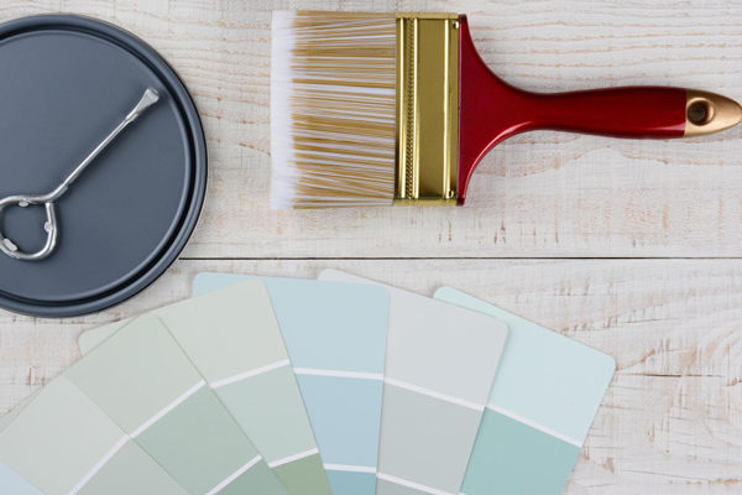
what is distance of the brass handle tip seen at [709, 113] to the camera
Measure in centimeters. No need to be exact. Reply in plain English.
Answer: In this image, the depth of the brass handle tip seen at [709, 113] is roughly 52 cm.
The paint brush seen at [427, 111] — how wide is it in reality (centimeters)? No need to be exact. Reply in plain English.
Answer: Measured across, the paint brush seen at [427, 111] comes to 10 cm.
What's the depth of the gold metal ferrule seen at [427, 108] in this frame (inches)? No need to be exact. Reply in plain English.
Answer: Seen from the camera, the gold metal ferrule seen at [427, 108] lies at a depth of 20 in.
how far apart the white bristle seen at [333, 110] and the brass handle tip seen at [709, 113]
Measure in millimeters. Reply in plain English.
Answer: A straight line from the white bristle seen at [333, 110] to the brass handle tip seen at [709, 113] would be 212 mm long.
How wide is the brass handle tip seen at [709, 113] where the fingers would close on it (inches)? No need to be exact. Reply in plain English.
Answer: A gripper closing on the brass handle tip seen at [709, 113] needs an opening of about 1 in.
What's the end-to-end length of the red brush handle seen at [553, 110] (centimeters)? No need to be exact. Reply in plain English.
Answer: The real-world length of the red brush handle seen at [553, 110] comes to approximately 13 cm.
